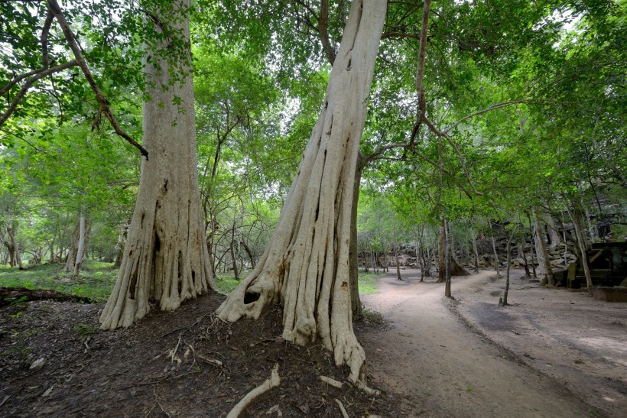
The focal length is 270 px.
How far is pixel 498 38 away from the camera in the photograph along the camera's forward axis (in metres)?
5.53

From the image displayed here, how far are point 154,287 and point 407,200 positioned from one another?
625 centimetres

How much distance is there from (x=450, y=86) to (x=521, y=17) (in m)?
1.85

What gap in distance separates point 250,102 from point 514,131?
33.5 feet

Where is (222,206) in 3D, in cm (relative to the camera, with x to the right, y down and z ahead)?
(-430, -11, 1256)

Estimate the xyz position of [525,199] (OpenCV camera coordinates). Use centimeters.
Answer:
(699, -33, 879)

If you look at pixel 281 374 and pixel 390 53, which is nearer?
pixel 281 374

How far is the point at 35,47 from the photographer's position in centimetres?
249

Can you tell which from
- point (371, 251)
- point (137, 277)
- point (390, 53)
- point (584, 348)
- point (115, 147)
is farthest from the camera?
point (371, 251)

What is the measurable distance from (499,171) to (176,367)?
7228mm

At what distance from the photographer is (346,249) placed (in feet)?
11.7

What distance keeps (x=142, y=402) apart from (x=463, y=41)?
25.2ft

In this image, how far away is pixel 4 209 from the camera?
14.8 metres

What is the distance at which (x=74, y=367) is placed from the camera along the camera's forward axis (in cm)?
276

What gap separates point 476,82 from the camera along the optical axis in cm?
800

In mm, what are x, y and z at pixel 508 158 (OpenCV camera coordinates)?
(4931, -1279, 6762)

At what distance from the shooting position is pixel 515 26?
543cm

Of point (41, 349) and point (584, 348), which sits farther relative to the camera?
point (584, 348)

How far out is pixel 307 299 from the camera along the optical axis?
10.6ft

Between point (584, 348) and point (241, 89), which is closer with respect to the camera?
point (584, 348)

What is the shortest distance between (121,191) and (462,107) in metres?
9.54

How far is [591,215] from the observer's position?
1528cm

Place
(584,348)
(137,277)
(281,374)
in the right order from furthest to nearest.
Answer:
(584,348), (137,277), (281,374)
